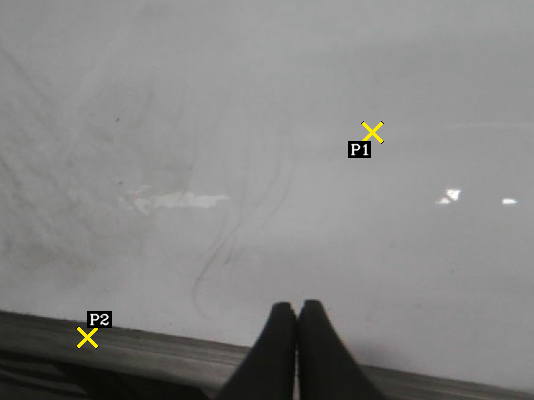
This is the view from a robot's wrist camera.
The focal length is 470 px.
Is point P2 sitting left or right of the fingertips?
I'm going with left.

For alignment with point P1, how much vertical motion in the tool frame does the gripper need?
3.7 cm up in the tool frame.

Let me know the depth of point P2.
About 23.1 cm.

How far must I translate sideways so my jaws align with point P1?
That's 2.7 cm right.

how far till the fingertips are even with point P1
Looks like 7.1 cm.

